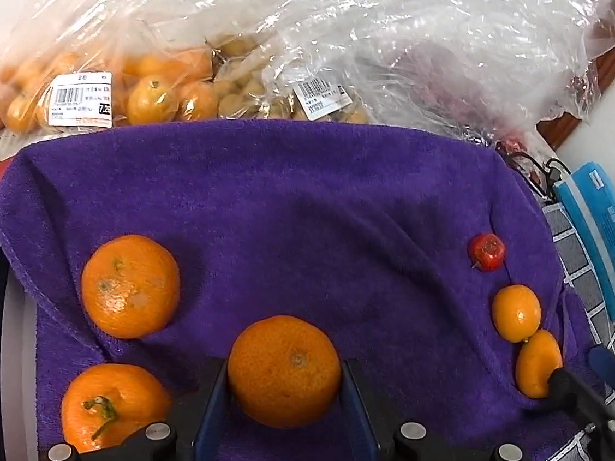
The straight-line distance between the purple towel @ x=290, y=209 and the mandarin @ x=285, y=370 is 102 mm.
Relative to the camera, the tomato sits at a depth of 179 mm.
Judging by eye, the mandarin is 99 mm from the camera.
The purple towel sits 177 mm from the camera.
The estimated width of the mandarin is 37 mm.
